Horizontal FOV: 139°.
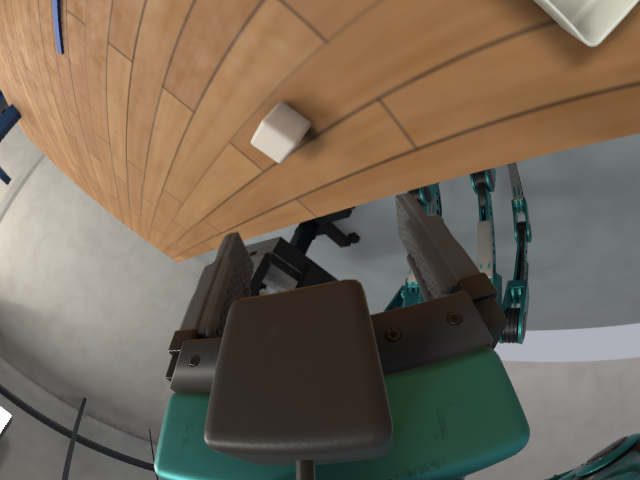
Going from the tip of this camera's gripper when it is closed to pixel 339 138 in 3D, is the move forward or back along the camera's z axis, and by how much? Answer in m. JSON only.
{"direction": "forward", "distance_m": 0.122}

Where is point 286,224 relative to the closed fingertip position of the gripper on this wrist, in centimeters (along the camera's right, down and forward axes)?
(-6.5, -2.6, 35.1)

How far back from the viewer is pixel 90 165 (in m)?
0.73

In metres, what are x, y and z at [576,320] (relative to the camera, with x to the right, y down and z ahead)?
(2.527, 0.793, 1.619)

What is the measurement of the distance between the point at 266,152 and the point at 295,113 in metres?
0.05

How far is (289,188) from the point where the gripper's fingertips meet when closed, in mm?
259

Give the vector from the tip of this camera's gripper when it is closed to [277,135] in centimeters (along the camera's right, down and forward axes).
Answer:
(-4.3, -10.1, 9.1)

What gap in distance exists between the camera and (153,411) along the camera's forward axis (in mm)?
3958

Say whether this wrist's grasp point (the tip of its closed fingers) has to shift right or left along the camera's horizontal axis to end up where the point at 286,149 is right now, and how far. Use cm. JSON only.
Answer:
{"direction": "left", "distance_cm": 3.5}

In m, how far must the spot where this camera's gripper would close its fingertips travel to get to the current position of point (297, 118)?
0.17

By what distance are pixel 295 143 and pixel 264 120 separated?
4.0 cm

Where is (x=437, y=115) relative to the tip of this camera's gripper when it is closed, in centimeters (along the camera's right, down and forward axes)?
(10.8, -11.0, 4.8)

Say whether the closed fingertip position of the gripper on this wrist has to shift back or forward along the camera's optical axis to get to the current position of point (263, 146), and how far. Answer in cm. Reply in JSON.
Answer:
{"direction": "forward", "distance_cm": 11.2}

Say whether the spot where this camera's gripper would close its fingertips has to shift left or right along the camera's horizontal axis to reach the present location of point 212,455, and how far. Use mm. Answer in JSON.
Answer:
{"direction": "left", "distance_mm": 26}

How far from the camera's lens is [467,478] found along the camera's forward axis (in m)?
2.53

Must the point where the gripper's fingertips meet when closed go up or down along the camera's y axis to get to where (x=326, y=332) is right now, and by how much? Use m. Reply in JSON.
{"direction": "down", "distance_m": 0.021}

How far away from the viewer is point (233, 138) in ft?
1.13

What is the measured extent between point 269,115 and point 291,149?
43 millimetres

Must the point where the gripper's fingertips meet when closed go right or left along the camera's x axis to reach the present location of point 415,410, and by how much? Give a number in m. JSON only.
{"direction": "right", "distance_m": 0.021}

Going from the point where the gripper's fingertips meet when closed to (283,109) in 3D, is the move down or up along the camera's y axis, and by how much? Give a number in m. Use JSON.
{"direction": "up", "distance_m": 0.135}
